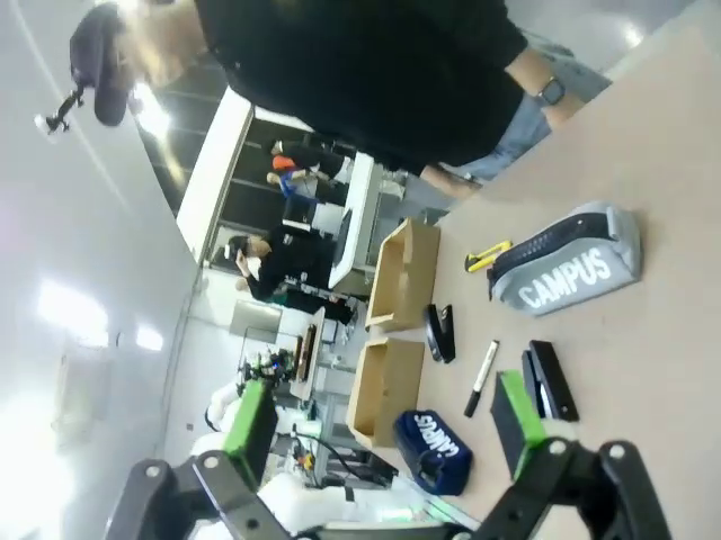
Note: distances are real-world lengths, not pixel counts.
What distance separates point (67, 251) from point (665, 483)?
293.1 cm

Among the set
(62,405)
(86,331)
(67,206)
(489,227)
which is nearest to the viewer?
(489,227)

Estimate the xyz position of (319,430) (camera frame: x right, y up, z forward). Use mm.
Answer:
(-267, -984, 2438)

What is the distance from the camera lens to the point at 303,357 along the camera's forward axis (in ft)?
8.772

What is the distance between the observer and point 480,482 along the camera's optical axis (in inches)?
21.37

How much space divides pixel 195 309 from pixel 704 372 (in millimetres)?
6512

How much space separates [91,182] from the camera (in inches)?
90.77

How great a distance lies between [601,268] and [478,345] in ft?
1.034

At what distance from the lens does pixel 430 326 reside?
0.765 m

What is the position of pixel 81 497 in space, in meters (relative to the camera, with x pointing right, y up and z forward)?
(-2.446, -1.943, 2.555)

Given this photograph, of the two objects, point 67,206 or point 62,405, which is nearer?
point 67,206

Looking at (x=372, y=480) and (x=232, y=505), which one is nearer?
(x=232, y=505)

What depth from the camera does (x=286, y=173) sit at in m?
5.520

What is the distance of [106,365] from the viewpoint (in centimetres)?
309.5

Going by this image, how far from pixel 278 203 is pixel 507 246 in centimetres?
613.8

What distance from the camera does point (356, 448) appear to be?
8.097ft

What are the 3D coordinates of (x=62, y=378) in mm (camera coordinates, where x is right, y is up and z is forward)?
(-2139, -736, 2279)

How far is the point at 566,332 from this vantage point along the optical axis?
1.505ft

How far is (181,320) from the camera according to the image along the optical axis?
18.817 feet

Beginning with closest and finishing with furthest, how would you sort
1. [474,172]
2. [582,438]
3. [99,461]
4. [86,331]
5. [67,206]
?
[582,438]
[474,172]
[67,206]
[86,331]
[99,461]

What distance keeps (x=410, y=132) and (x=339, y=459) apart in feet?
7.347

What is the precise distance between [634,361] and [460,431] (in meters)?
0.370

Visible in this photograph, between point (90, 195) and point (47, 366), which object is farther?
point (90, 195)
